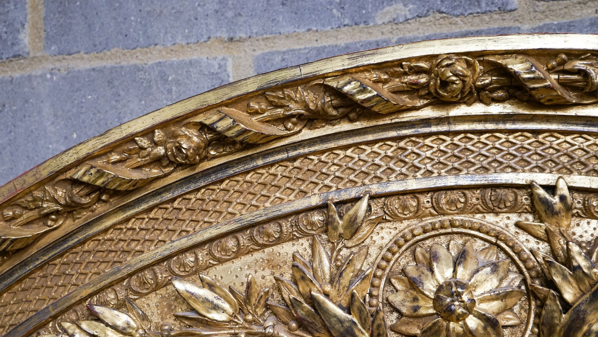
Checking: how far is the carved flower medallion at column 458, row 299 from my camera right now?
25.8 inches.
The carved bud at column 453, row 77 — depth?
26.1 inches.
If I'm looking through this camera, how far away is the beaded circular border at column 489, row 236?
26.5 inches.
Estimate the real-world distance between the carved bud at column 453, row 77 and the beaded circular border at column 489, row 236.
6.3 inches.
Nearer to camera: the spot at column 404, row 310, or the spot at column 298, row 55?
The spot at column 404, row 310.
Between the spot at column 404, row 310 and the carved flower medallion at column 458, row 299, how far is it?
2.1 inches.
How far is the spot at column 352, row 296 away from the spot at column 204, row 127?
9.1 inches.
